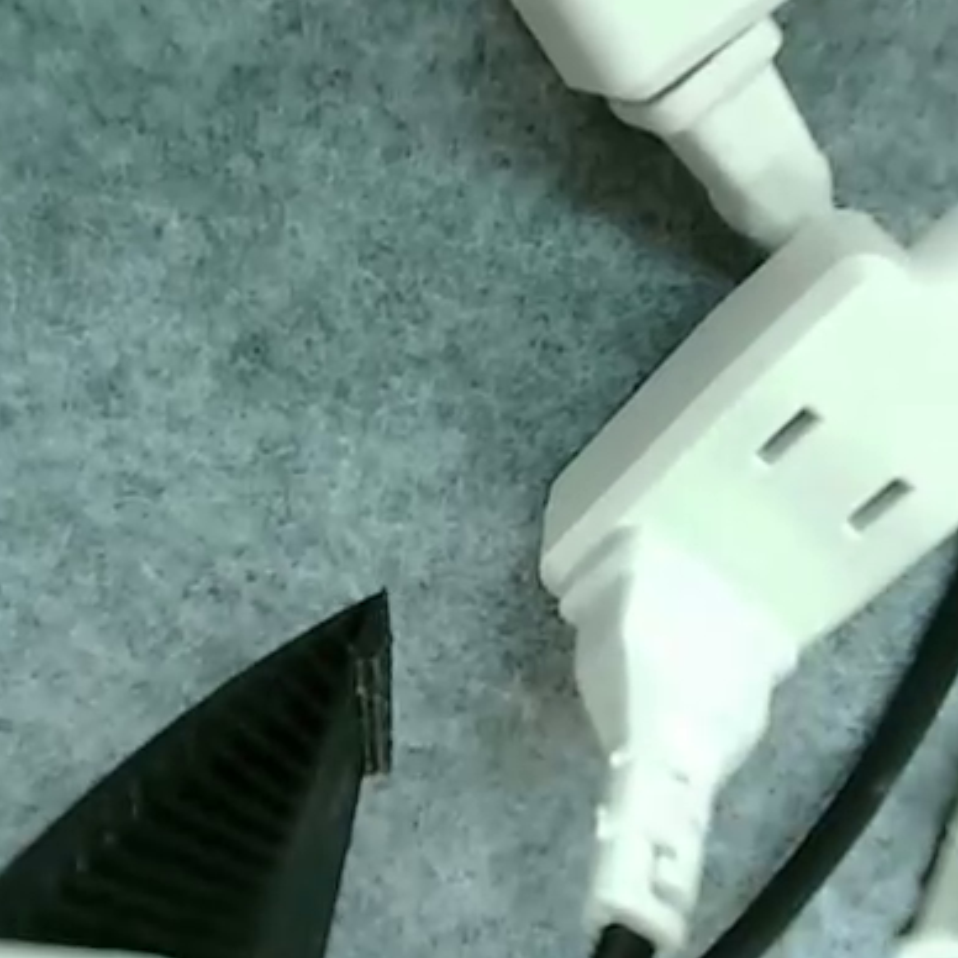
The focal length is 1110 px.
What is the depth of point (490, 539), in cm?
13.4
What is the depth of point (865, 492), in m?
0.107
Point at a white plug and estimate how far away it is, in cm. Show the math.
Pixel: (855, 401)
Opposite edges: (603, 432), (853, 612)
Size in pixels = √((853 − 603)² + (612 − 432)²) = 308 px
Real size ≈ 3.1 cm
Depth = focal length × real size / size in pixels = 1110 × 3.1 / 308 = 11.2 cm
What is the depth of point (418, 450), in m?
0.131
